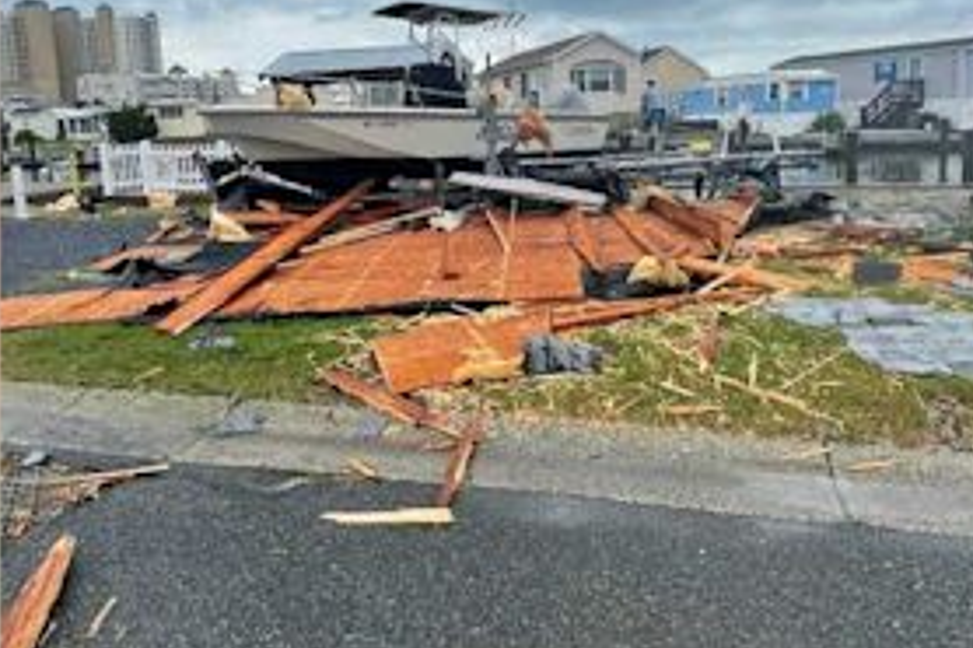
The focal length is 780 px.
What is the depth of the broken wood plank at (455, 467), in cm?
302.1
